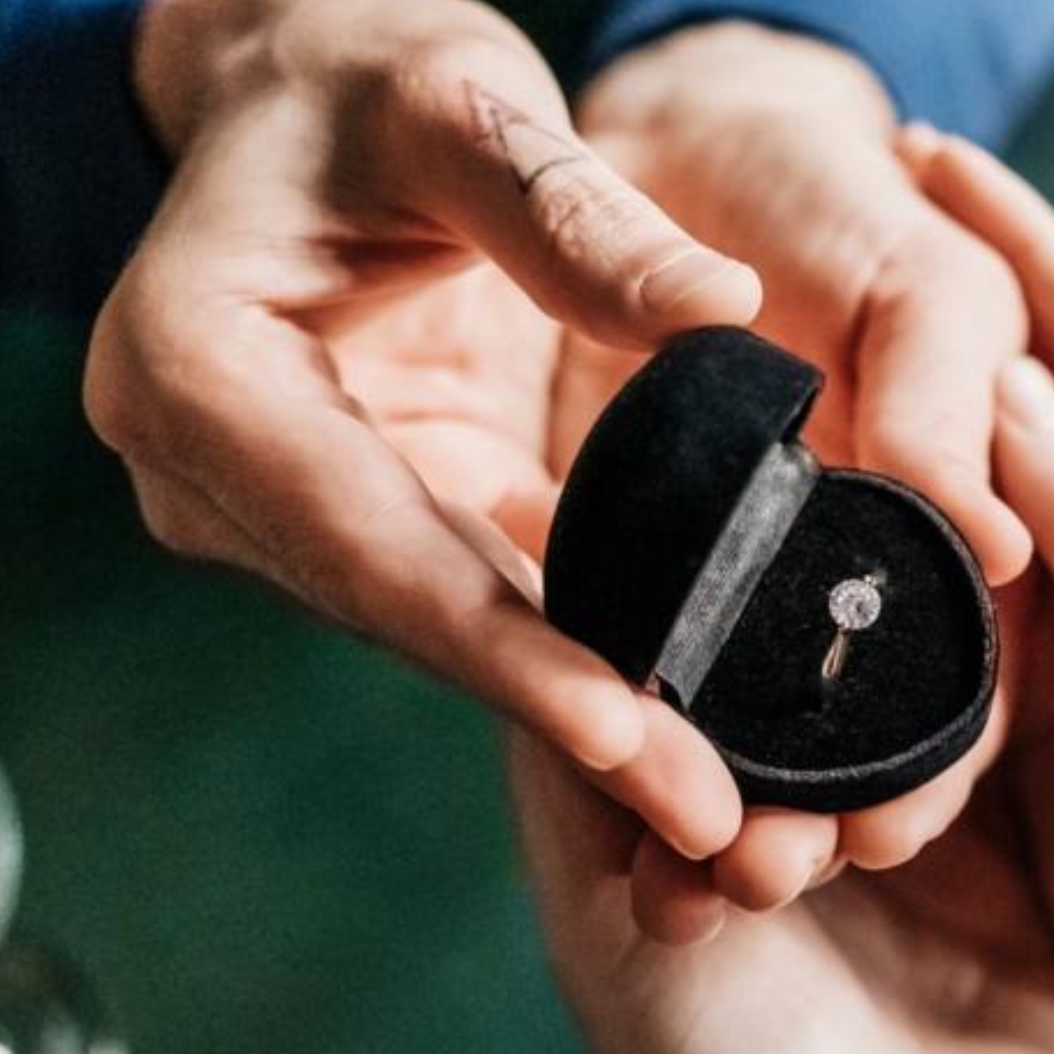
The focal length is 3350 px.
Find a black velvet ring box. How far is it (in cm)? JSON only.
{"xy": [770, 580], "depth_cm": 50.7}
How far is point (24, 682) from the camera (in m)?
0.620
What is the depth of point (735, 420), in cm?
46.7
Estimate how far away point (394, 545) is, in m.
0.483
